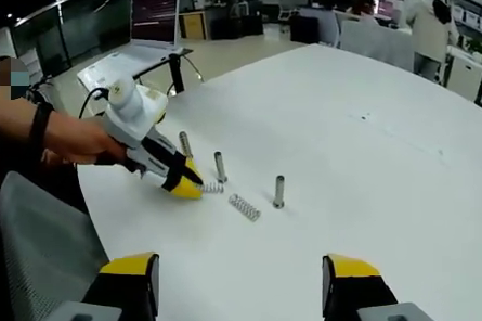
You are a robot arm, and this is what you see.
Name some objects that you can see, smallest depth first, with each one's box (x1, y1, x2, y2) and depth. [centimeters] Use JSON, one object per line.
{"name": "metal bolt", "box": [273, 176, 285, 209], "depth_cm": 32.1}
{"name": "metal spring", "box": [229, 194, 261, 222], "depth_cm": 33.9}
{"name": "metal spring", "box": [196, 182, 224, 194], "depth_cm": 37.3}

